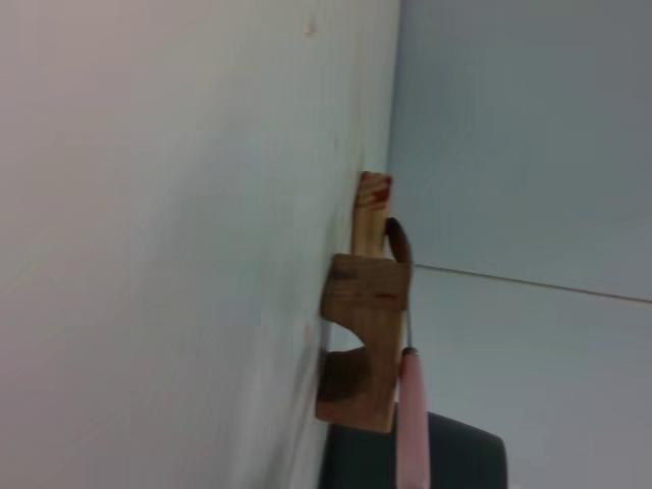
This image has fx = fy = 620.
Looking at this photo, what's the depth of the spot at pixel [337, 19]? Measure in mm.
Approximately 180 mm.
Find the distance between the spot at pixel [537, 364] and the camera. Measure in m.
Approximately 0.667 m.
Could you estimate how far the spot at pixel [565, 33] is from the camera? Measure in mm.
Approximately 420 mm.
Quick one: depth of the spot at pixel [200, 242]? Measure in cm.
Approximately 9.0 cm.
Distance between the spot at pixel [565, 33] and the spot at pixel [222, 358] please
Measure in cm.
Approximately 39.6 cm.
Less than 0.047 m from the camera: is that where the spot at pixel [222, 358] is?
Nope.
